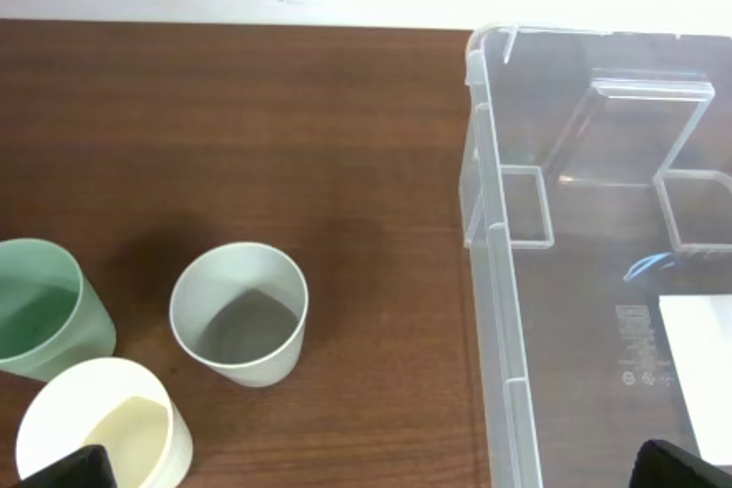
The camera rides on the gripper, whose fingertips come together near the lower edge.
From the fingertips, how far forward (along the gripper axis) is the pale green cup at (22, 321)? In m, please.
For the fingertips to be even with the pale green cup at (22, 321), the arm must advance 0.236 m.

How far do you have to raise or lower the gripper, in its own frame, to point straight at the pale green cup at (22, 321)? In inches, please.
The up/down offset of the pale green cup at (22, 321) from the tool axis, in the end effector's frame, is 4.2 in down.

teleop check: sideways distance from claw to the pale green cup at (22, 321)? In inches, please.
Relative to the jaws, the side-to-side position of the pale green cup at (22, 321) is 9.3 in left.

